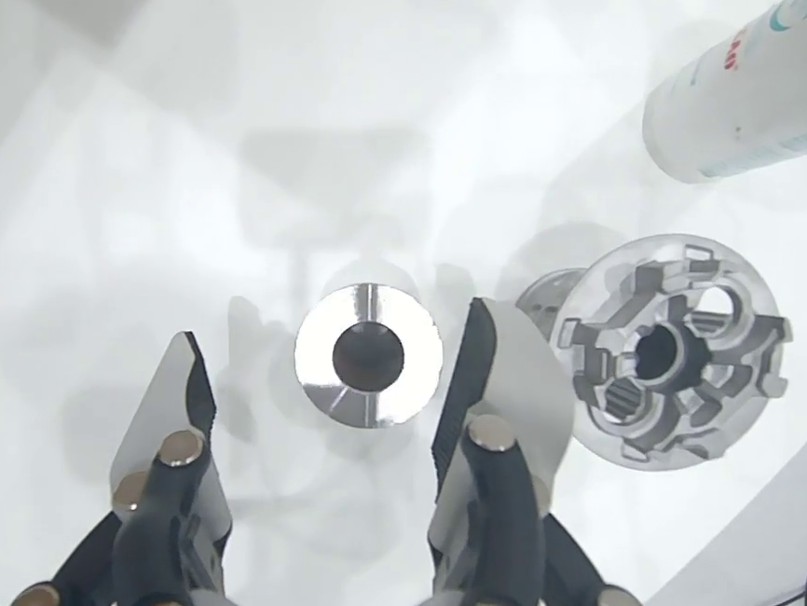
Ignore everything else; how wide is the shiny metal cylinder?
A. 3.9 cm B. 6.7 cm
A. 3.9 cm
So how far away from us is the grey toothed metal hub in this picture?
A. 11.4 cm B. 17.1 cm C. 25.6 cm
A. 11.4 cm
